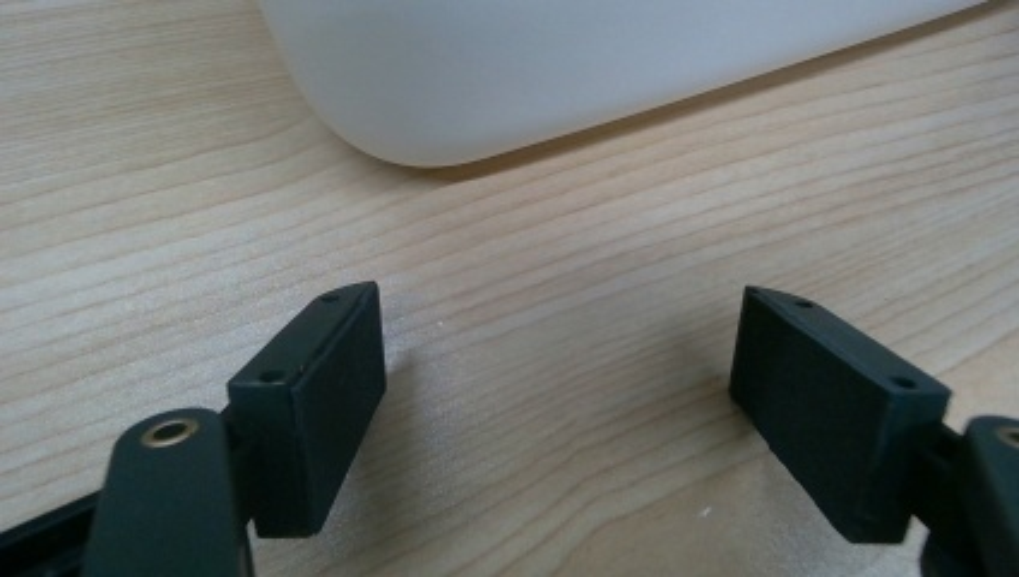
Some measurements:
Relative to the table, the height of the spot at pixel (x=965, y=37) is 0.0 cm.
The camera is 10.4 cm above the table.
